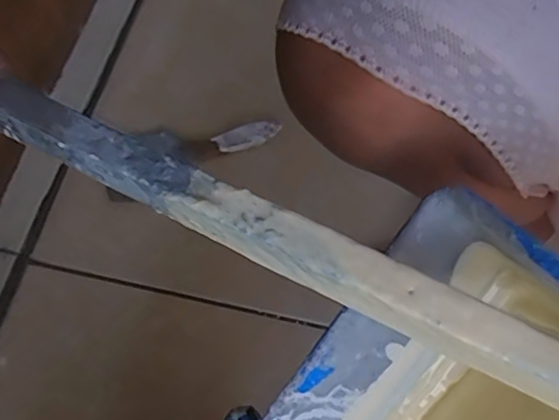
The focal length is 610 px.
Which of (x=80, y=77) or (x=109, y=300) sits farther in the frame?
(x=80, y=77)

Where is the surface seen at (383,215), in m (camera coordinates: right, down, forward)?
(0.106, 0.006, 0.616)

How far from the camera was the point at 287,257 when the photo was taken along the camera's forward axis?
0.651 feet

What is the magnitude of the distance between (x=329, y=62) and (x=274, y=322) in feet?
1.229

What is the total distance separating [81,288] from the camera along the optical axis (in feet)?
1.943

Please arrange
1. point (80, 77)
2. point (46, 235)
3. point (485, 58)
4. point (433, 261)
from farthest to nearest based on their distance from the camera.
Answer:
point (80, 77)
point (46, 235)
point (433, 261)
point (485, 58)

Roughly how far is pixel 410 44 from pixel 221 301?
406mm

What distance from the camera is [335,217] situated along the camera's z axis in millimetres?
600

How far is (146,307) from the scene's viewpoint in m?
0.581

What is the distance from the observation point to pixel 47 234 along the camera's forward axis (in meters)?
0.600

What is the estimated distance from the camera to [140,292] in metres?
0.594

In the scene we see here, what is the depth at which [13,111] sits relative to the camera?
0.706 ft

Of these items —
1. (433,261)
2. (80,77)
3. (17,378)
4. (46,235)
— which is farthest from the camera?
(80,77)

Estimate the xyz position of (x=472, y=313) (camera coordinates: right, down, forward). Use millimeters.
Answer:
(60, 32, 189)

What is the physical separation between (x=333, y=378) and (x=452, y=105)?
0.120 meters

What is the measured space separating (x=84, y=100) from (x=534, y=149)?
517 mm

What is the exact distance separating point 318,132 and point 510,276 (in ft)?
0.331

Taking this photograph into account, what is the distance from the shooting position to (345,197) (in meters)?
0.601

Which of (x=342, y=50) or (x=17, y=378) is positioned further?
(x=17, y=378)

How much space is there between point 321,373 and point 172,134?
43.2 cm

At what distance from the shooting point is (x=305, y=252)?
19.7 cm

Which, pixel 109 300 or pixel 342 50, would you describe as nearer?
pixel 342 50

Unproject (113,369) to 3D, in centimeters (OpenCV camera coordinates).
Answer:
(-14.9, 14.3, 55.1)
